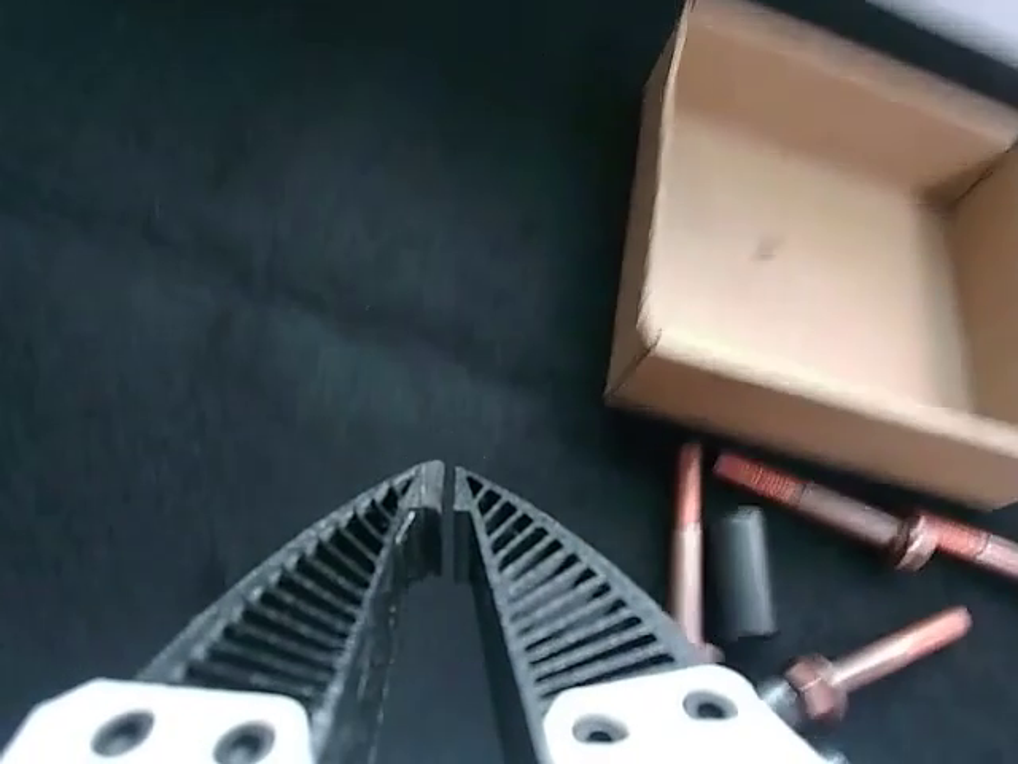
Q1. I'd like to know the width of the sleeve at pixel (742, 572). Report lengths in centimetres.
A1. 1.7 cm

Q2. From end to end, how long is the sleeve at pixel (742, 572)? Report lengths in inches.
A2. 1.3 in

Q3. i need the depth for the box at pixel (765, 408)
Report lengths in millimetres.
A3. 204 mm

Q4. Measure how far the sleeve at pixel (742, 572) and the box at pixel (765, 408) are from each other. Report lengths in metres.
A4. 0.046 m

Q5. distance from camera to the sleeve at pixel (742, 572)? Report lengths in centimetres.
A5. 19.6 cm

